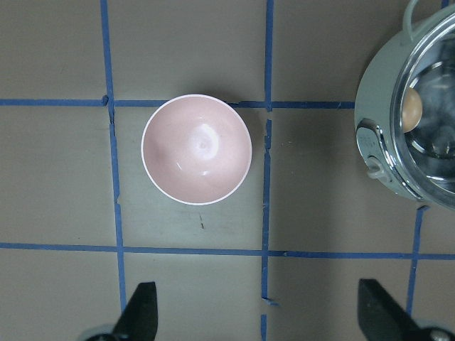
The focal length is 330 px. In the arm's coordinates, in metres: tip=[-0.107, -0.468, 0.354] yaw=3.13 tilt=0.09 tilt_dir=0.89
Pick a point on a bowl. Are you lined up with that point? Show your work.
Bowl: pixel (196, 150)
Where the gripper would land: (250, 168)
Error right in the picture ≈ -0.082 m
Error up in the picture ≈ 0.028 m
Picture right, in the arm's axes = (cos(yaw), sin(yaw)) = (cos(3.13), sin(3.13)) = (-1.000, 0.012)
Picture up, in the arm's axes = (-sin(yaw), cos(yaw)) = (-0.012, -1.000)
Move = error right · picture right + error up · picture up = -0.082 · (-1.000, 0.012) + 0.028 · (-0.012, -1.000) = (0.082, -0.029) m
Target = tip + move = (-0.107, -0.468) + (0.082, -0.029) = (-0.025, -0.497) m
Distance to move = √(0.082² + (-0.029)²) = 0.087 m
Lined up (within 0.02 m)? 0.087 ≥ 0.02, so no
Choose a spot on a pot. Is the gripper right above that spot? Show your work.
Pot: pixel (413, 161)
Where the gripper would land: (250, 168)
Error right in the picture ≈ 0.183 m
Error up in the picture ≈ 0.028 m
Picture right, in the arm's axes = (cos(yaw), sin(yaw)) = (cos(3.13), sin(3.13)) = (-1.000, 0.012)
Picture up, in the arm's axes = (-sin(yaw), cos(yaw)) = (-0.012, -1.000)
Move = error right · picture right + error up · picture up = 0.183 · (-1.000, 0.012) + 0.028 · (-0.012, -1.000) = (-0.183, -0.026) m
Target = tip + move = (-0.107, -0.468) + (-0.183, -0.026) = (-0.290, -0.494) m
Distance to move = √((-0.183)² + (-0.026)²) = 0.185 m
Lined up (within 0.02 m)? 0.185 ≥ 0.02, so no
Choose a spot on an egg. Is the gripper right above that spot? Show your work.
Egg: pixel (413, 109)
Where the gripper would land: (250, 168)
Error right in the picture ≈ 0.204 m
Error up in the picture ≈ 0.086 m
Picture right, in the arm's axes = (cos(yaw), sin(yaw)) = (cos(3.13), sin(3.13)) = (-1.000, 0.012)
Picture up, in the arm's axes = (-sin(yaw), cos(yaw)) = (-0.012, -1.000)
Move = error right · picture right + error up · picture up = 0.204 · (-1.000, 0.012) + 0.086 · (-0.012, -1.000) = (-0.205, -0.084) m
Target = tip + move = (-0.107, -0.468) + (-0.205, -0.084) = (-0.312, -0.552) m
Distance to move = √((-0.205)² + (-0.084)²) = 0.222 m
Lined up (within 0.02 m)? 0.222 ≥ 0.02, so no
